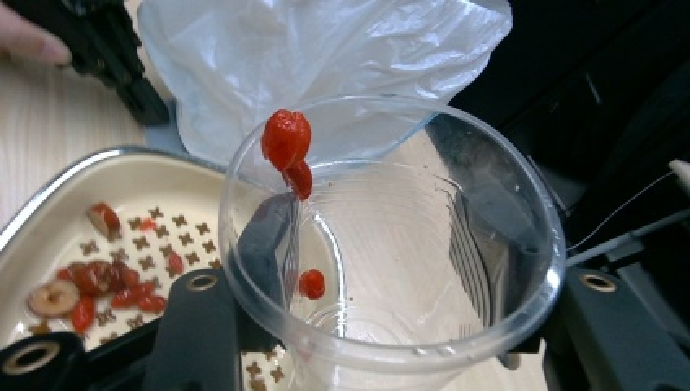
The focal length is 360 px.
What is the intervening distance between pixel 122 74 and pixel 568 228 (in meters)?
2.264

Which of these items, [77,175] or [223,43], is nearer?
[77,175]

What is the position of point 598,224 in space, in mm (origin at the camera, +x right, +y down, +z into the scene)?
(1312, 149, 1816)

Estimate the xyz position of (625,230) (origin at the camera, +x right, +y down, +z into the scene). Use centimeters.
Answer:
(134.2, 16.9, 167.4)

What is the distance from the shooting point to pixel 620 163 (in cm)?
171.6

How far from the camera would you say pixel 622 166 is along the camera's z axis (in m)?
1.713

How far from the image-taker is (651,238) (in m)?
1.511

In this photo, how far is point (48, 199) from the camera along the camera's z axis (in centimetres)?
14.3

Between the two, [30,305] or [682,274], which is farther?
[682,274]

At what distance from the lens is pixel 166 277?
0.171 m

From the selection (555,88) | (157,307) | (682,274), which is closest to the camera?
(157,307)

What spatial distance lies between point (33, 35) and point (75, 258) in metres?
0.175

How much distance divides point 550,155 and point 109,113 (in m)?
2.344

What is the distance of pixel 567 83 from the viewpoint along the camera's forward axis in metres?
1.422

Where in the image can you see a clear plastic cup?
(391,245)

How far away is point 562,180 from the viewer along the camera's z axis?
212.3cm

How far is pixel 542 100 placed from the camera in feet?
4.842

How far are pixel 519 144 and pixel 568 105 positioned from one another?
0.377 metres
